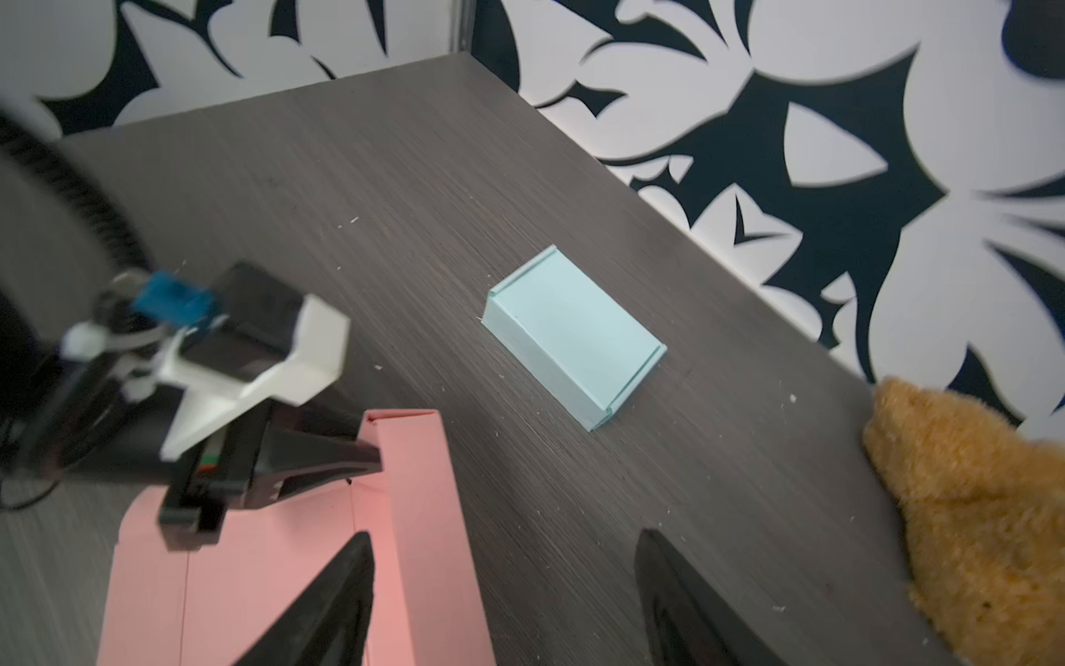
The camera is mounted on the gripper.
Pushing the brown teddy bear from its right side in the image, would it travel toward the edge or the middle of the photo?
the middle
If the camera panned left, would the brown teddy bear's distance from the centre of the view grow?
yes
